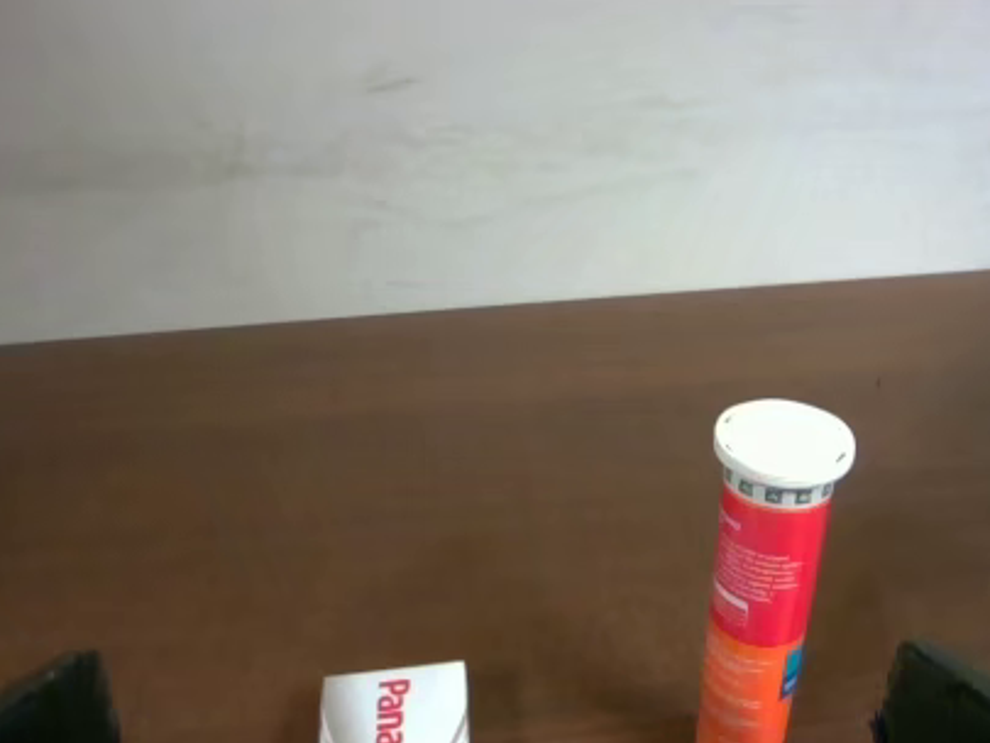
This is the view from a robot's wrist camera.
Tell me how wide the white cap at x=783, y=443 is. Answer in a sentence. Side to side, the width of the white cap at x=783, y=443 is about 3.5 centimeters.
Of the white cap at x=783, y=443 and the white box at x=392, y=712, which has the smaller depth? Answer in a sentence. Of the white cap at x=783, y=443 and the white box at x=392, y=712, the lower depth value goes to the white cap.
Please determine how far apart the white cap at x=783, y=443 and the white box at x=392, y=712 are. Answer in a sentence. The distance from the white cap at x=783, y=443 to the white box at x=392, y=712 is 15.4 centimeters.
